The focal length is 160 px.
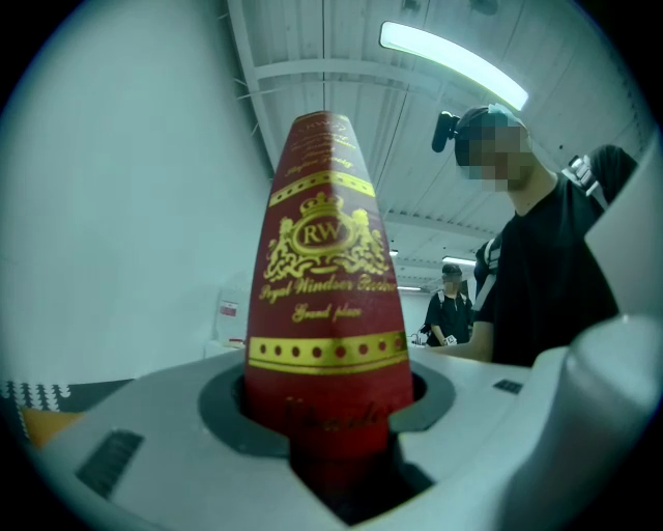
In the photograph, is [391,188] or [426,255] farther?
[426,255]

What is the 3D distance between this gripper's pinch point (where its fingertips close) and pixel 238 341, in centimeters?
111.1

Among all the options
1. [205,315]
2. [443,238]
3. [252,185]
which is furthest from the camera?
[443,238]

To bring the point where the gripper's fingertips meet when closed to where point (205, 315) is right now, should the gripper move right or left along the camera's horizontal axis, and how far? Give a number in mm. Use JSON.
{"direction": "left", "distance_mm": 866}

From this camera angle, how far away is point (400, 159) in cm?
146.4

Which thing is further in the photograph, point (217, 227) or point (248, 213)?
point (248, 213)

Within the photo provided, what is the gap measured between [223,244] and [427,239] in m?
3.076

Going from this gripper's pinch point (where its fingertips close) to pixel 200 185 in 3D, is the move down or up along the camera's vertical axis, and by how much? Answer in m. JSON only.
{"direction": "up", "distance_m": 0.554}

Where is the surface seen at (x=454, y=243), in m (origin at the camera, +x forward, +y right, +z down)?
(2.594, 2.415, -0.432)

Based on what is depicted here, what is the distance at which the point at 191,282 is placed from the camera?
0.762m

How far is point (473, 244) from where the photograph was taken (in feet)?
8.240

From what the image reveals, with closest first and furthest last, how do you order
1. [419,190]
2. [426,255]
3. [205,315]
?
[205,315]
[419,190]
[426,255]

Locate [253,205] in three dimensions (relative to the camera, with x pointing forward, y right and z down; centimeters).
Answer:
(142.1, -77.9, -59.6)

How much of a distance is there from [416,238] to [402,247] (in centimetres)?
42.8

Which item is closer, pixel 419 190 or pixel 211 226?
pixel 211 226

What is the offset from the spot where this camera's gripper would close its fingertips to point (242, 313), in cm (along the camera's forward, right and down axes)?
(84.9, -60.7, 27.7)

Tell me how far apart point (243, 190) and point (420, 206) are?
2281 millimetres

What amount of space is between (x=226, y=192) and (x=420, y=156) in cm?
192.1

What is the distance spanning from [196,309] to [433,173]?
8.574 ft

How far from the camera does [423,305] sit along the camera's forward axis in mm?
4262

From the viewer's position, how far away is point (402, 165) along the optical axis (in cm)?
152.9

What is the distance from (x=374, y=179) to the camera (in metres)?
1.792

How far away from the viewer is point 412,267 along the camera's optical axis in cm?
369.8

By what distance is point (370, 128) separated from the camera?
1.200m

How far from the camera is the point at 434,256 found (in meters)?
3.213

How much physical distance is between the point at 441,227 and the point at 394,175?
126.6 centimetres

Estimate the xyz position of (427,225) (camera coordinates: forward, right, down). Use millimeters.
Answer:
(2224, 1531, -632)
